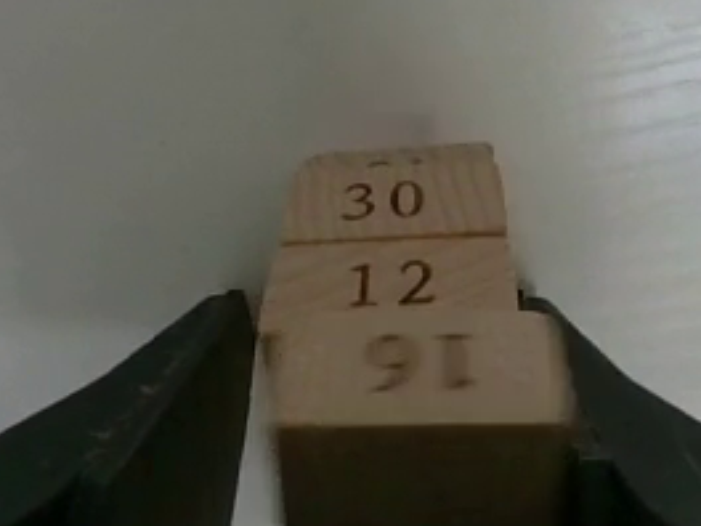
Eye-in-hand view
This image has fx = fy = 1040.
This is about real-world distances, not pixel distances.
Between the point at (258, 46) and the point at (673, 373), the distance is 7.8 cm.
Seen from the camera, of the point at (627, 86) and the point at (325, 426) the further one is the point at (627, 86).
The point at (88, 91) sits 13.3 cm from the camera.
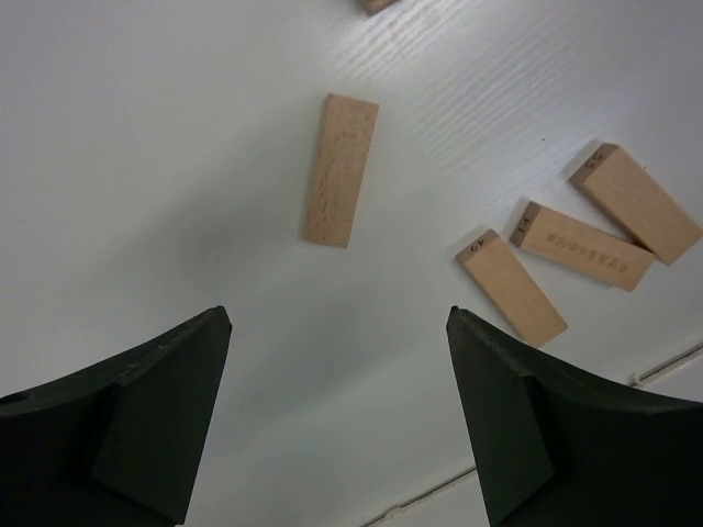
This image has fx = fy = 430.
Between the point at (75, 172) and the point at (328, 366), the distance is 17.9 cm.
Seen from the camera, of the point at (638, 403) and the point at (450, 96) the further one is the point at (450, 96).
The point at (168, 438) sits 10.1 cm from the camera.
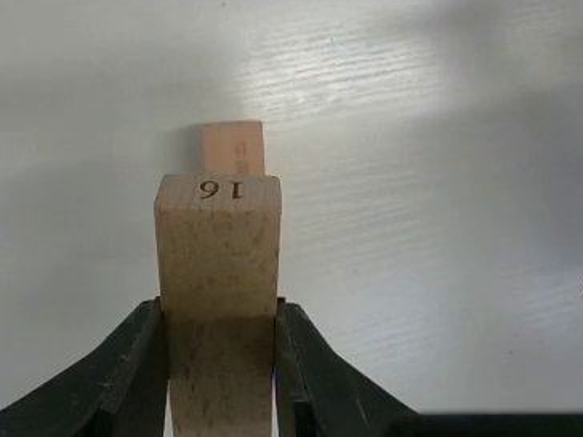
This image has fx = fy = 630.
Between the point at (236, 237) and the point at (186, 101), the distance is 17.9 cm.
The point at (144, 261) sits 29.8 cm from the camera.
